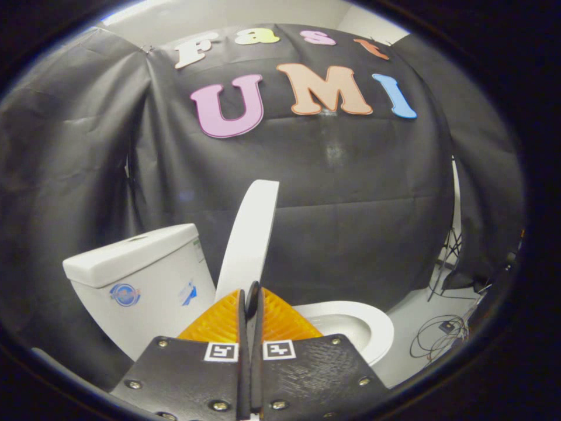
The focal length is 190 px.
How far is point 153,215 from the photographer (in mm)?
626

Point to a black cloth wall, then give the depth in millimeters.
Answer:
[339,193], 679 millimeters

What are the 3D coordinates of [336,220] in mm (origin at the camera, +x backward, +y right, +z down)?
(-688, 210, 41)

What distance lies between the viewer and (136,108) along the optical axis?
523 millimetres

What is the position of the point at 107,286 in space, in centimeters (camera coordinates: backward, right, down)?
(-15.0, -21.7, 11.3)

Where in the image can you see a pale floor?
(415, 318)

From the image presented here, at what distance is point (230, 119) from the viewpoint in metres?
0.668

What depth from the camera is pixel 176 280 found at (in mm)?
303

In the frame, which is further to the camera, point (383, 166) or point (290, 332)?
point (383, 166)

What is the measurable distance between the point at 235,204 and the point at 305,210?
25.9 cm

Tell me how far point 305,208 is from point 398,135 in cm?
55.5

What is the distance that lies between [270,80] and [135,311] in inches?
36.45

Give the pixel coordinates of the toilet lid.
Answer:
(250,234)

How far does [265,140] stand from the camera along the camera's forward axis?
672mm

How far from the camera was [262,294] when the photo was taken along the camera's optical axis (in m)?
0.126

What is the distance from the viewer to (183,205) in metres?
0.707

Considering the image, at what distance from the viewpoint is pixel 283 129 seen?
2.175ft

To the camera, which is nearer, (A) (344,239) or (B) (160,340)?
(B) (160,340)

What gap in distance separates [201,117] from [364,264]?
96.3 cm

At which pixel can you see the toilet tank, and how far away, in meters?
(140,280), 0.210 meters

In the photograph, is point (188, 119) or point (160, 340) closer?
point (160, 340)
